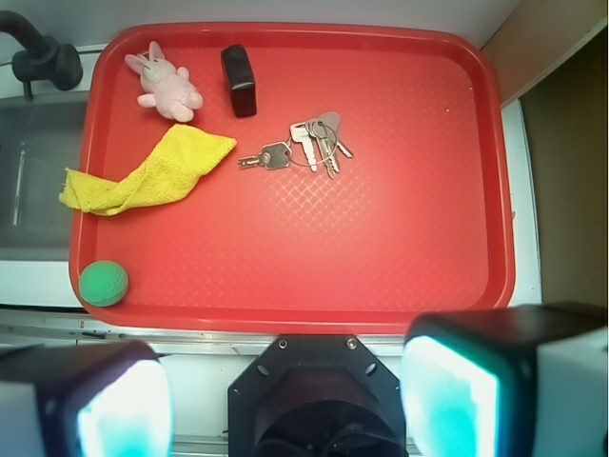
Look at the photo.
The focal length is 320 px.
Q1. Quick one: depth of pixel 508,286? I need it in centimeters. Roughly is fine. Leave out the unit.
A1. 27

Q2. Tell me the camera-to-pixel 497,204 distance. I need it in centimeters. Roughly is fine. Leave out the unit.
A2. 28

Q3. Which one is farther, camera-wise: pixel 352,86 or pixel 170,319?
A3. pixel 352,86

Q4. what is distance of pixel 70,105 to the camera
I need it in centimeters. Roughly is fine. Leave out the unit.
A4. 32

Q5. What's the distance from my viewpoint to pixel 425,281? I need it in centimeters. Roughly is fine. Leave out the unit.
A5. 28

